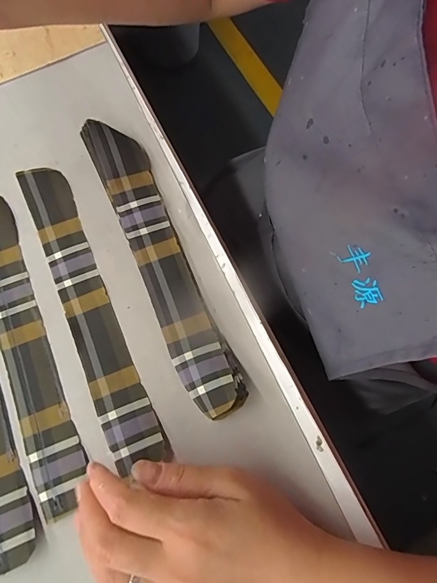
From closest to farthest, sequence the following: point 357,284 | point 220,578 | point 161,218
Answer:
1. point 220,578
2. point 357,284
3. point 161,218

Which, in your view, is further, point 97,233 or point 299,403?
point 97,233

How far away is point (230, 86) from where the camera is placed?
64.9 cm

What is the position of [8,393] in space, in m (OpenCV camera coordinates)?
(-0.154, 0.074, 0.273)

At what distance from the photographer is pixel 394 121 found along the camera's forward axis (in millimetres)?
172

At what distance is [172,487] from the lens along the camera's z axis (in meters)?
0.21

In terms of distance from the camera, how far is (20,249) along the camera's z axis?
1.014 ft

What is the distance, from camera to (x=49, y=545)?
23.7 centimetres

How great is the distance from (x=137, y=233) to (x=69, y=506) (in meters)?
0.20

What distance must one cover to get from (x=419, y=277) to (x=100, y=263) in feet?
0.75

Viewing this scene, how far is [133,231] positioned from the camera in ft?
1.00

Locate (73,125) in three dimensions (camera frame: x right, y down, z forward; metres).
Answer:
(-0.135, -0.154, 0.347)

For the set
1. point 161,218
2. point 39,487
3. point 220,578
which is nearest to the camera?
point 220,578

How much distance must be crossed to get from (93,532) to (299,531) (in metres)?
0.11

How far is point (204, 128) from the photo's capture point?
662 mm

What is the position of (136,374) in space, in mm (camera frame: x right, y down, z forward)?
(-60, 61, 274)

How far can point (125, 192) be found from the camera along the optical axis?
1.030ft

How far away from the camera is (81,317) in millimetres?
288

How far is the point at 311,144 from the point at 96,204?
0.18 meters

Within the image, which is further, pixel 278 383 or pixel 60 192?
pixel 60 192

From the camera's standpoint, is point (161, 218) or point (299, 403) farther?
point (161, 218)

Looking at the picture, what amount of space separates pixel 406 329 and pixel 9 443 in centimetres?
27.0

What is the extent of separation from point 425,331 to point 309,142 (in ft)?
0.43
